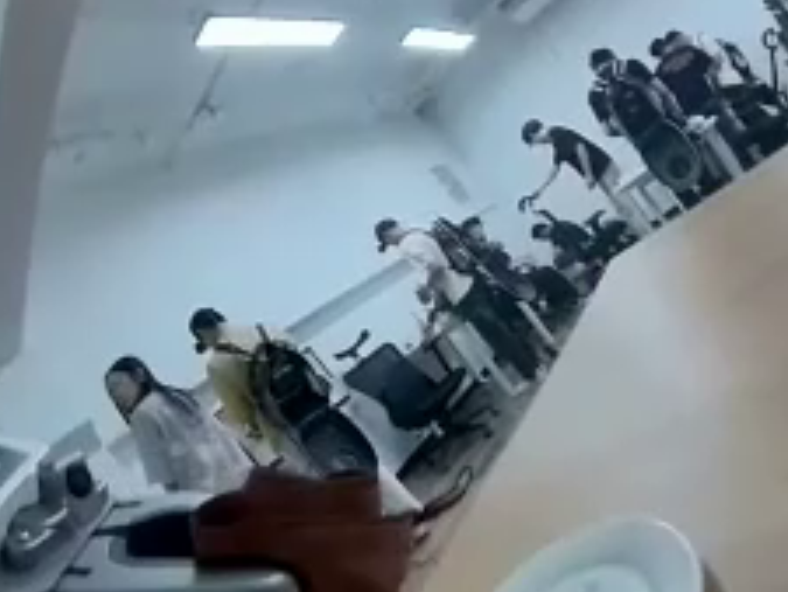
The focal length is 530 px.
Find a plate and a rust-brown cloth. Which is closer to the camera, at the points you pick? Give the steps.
Plate: pixel (621, 579), depth ≈ 25.0 cm
Rust-brown cloth: pixel (334, 534), depth ≈ 21.6 cm
Depths: 21.6 < 25.0
Answer: rust-brown cloth
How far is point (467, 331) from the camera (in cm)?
376.7
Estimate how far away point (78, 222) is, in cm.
280.6
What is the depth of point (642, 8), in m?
3.835
